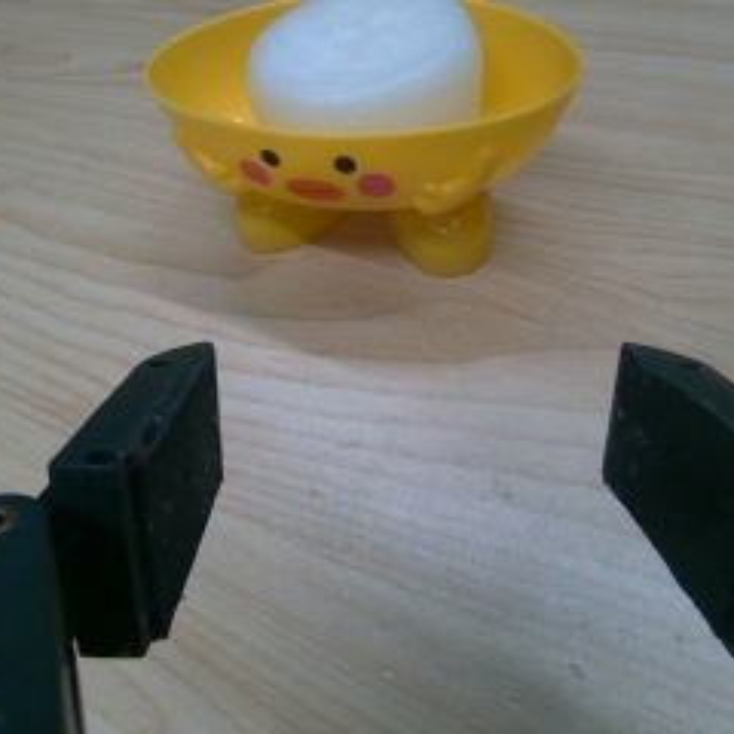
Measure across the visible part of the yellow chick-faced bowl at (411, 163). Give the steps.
True span ≈ 10.4 cm
Opposite edges: (175, 137), (548, 137)
Span in the image = 548 − 175 = 373 px
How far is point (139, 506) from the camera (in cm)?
7.4
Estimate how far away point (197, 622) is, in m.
0.152
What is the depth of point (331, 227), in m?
0.227
